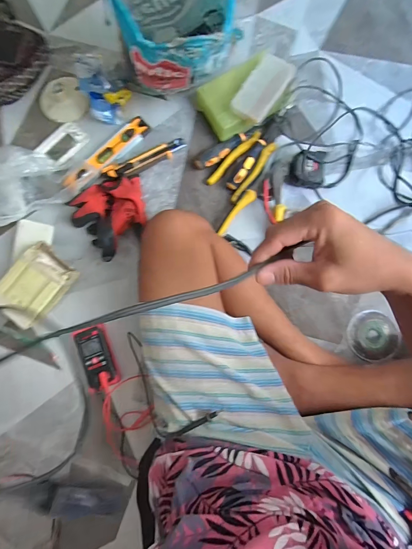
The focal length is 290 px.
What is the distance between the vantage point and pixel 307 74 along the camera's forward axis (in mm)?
611

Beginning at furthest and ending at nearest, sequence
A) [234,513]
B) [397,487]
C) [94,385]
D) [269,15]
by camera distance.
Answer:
[269,15] > [94,385] > [397,487] > [234,513]

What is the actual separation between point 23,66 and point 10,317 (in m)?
0.54

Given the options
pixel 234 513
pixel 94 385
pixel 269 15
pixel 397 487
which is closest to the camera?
pixel 234 513

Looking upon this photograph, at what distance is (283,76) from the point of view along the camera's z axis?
56.4 cm

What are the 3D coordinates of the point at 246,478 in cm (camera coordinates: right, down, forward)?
(5.1, 25.6, 36.4)

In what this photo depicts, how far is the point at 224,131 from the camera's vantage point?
1.884 feet

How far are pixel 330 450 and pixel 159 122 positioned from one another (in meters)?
0.67

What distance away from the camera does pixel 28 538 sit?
22.16 inches

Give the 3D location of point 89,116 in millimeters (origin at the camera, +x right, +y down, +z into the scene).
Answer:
(-257, -349, 640)

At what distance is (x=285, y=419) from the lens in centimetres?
40.5

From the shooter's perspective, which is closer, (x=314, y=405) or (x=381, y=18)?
(x=314, y=405)

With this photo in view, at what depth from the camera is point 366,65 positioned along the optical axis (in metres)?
0.61

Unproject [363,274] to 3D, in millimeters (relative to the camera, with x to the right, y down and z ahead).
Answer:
(127, 0, 233)

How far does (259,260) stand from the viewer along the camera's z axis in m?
0.26

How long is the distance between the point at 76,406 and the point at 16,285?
263mm

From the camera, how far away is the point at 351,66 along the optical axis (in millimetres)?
607

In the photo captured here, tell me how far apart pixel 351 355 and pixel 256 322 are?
0.699ft

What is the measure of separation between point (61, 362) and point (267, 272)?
1.635 feet

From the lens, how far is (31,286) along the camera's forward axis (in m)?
0.54

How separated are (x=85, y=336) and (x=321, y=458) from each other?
43.0 cm

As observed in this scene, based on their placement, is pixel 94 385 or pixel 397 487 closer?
pixel 397 487

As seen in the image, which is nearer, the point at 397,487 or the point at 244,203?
the point at 397,487
